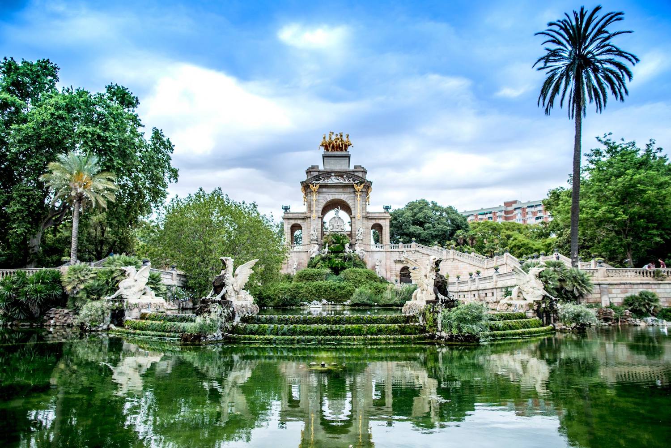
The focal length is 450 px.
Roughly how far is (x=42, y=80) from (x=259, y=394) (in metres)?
27.9

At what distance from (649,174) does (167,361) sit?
27892 mm

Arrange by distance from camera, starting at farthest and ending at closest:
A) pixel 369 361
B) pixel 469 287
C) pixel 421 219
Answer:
pixel 421 219 > pixel 469 287 > pixel 369 361

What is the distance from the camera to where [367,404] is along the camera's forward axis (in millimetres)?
7191

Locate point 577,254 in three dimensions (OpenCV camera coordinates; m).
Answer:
(12.93, 1.64, 23.94)

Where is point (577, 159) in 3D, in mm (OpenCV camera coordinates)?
(13460, -3574, 24969)

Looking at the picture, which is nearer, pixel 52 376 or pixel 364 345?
pixel 52 376

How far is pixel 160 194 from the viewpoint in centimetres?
3156

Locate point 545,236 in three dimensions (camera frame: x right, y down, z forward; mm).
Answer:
(25057, 1524, 53625)

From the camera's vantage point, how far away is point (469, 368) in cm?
1024

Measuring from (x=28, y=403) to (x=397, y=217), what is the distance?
56743 millimetres

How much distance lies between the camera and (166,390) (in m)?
8.15

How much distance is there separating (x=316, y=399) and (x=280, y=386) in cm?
123

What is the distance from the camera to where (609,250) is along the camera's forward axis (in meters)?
29.6

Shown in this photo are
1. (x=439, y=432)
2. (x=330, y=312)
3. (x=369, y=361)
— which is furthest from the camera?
(x=330, y=312)

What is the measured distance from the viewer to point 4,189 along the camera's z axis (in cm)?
2653

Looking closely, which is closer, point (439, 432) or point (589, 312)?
point (439, 432)

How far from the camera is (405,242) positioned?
60.8 metres

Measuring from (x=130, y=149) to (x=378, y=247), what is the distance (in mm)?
29785

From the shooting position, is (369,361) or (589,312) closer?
(369,361)

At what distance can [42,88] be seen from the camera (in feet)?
89.5

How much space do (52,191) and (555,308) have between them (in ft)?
90.9

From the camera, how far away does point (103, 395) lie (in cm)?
771
